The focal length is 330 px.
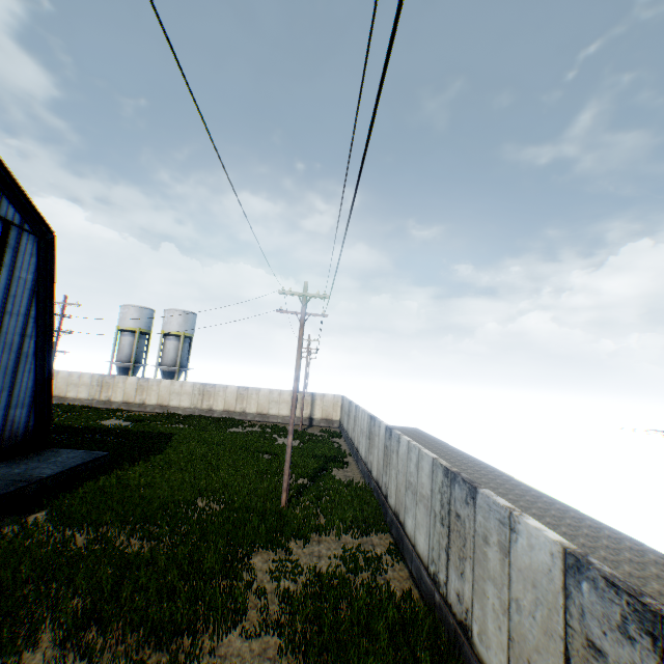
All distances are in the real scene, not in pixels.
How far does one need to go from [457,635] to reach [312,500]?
343 inches

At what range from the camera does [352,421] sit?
2695 cm

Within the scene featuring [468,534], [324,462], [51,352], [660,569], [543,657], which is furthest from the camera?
[324,462]

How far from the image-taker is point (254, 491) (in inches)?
605

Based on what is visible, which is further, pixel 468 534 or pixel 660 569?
pixel 660 569

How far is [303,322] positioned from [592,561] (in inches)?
476

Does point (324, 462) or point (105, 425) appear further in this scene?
point (105, 425)

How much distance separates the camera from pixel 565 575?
14.5 ft

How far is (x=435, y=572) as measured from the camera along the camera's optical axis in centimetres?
846

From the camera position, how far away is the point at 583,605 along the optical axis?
13.4 feet

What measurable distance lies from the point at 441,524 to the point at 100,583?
339 inches

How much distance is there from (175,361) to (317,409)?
20.5m

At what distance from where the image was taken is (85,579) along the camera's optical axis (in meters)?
8.25

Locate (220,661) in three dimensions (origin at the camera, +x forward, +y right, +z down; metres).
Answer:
(6.62, -2.22, 6.57)

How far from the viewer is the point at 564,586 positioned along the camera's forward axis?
173 inches

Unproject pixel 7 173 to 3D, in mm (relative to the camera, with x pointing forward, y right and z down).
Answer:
(14070, -13741, -6705)

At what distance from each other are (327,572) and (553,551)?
22.9ft

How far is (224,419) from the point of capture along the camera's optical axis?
116 ft

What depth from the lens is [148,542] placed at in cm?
1072

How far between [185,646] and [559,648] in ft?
22.8

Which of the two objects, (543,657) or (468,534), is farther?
(468,534)

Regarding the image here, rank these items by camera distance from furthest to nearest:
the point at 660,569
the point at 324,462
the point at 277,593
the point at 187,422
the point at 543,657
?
the point at 187,422, the point at 324,462, the point at 660,569, the point at 277,593, the point at 543,657

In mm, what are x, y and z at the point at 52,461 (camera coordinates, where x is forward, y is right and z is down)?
(15672, -13199, 6097)
